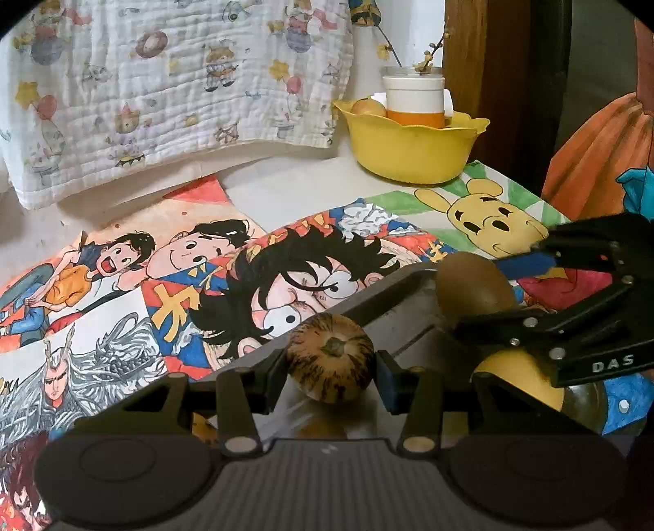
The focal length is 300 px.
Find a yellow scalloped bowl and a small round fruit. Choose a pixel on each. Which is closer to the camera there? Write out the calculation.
Yellow scalloped bowl: pixel (405, 153), depth ~ 34.2 cm
Small round fruit: pixel (330, 353), depth ~ 15.3 cm
Comparison: 15.3 < 34.2
Closer: small round fruit
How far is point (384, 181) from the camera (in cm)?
40.8
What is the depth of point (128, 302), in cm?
22.7
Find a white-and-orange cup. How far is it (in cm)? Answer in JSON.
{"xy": [414, 96], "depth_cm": 31.6}
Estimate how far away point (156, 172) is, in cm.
30.5
